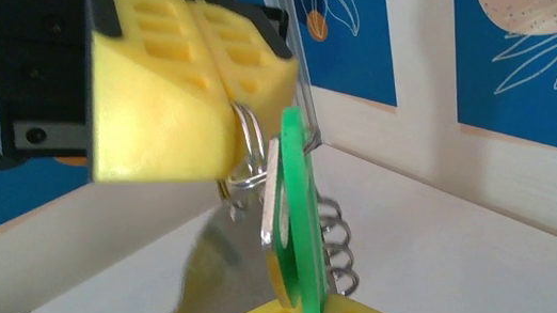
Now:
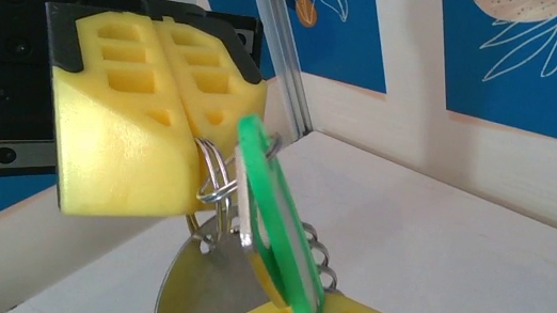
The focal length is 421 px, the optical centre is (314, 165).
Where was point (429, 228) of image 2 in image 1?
[441, 240]
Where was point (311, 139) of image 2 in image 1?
[319, 152]
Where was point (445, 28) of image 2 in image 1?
[457, 41]
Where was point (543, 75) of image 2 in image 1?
[556, 87]
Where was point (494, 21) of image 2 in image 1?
[507, 34]
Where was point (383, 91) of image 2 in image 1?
[393, 104]
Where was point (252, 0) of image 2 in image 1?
hidden
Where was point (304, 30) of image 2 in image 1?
[315, 44]
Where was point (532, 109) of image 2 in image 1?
[545, 121]
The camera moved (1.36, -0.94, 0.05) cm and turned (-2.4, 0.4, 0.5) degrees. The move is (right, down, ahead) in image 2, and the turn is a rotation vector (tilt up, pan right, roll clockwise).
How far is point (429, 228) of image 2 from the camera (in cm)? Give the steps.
In image 1: (441, 240)
Lens distortion: small
Corrected for the turn = (441, 240) rotated by (2.4, -0.4, -0.5) degrees = (438, 221)
Parallax in x = 438 - 429 = 9 px, too small to triangulate
Depth ≈ 62.8 cm
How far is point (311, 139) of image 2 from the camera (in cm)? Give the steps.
In image 1: (319, 152)
Lens distortion: small
Corrected for the turn = (319, 152) rotated by (2.4, -0.4, -0.5) degrees = (316, 134)
Parallax in x = 316 - 311 = 5 px, too small to triangulate
Depth ≈ 92.9 cm
